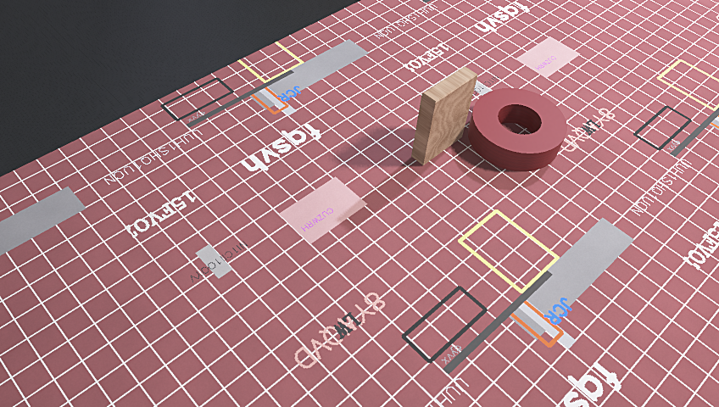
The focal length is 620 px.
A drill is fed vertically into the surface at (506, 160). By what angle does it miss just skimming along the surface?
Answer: 0°
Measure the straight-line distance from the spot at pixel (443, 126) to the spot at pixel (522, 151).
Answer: 2.3in
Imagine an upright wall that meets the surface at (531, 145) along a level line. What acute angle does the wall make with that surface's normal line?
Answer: 0°
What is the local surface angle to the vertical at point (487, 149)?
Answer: 0°
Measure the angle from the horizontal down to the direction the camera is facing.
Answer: 51°
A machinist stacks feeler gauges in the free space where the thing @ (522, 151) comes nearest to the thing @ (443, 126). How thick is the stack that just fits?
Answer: 0.2in
